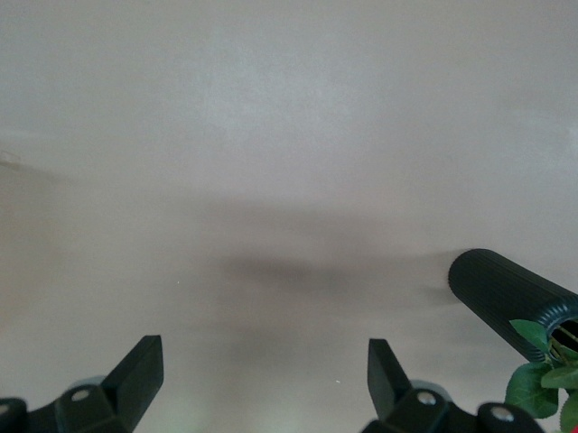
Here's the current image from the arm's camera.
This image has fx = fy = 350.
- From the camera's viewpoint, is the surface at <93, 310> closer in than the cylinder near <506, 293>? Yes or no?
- no
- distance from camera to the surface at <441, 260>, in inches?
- approximately 22.1 in
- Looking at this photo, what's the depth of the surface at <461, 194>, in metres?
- approximately 0.541 m
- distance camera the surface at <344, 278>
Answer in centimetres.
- approximately 56.1 cm
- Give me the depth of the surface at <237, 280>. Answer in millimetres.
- approximately 554 mm
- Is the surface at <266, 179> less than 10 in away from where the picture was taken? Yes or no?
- no
